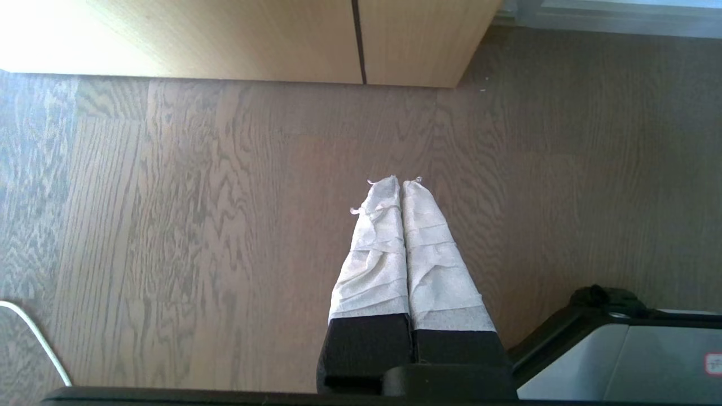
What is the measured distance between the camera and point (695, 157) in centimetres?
60.8

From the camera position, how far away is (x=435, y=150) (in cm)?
62.7

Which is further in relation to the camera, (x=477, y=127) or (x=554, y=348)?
(x=477, y=127)

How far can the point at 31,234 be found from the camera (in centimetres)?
64.8

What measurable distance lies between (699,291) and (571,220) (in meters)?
0.234

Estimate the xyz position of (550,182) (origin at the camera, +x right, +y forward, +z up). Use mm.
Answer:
(317, 617, 46)

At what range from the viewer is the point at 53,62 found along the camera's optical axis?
59.7 centimetres

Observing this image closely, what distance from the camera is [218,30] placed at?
1.529ft

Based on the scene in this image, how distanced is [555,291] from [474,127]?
30.6cm

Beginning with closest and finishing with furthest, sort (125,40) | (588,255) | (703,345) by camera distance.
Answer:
(703,345) → (125,40) → (588,255)

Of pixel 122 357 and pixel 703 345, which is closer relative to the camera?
pixel 703 345

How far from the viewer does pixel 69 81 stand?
65.6 cm

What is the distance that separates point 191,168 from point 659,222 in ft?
2.628

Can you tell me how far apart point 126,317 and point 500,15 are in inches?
32.02

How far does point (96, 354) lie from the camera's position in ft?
2.078

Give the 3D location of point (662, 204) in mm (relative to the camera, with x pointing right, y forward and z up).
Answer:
(499, 607, 10)

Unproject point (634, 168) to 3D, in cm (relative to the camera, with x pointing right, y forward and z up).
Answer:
(45.7, 61.2, 7.1)

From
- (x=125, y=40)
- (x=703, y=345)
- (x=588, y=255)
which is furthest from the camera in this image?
(x=588, y=255)

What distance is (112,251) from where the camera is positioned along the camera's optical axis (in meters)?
0.641

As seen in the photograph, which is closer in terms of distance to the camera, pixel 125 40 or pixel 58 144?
pixel 125 40

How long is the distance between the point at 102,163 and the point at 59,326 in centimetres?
29.8

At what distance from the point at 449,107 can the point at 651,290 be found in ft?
1.480

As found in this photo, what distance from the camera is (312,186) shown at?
63.3 cm
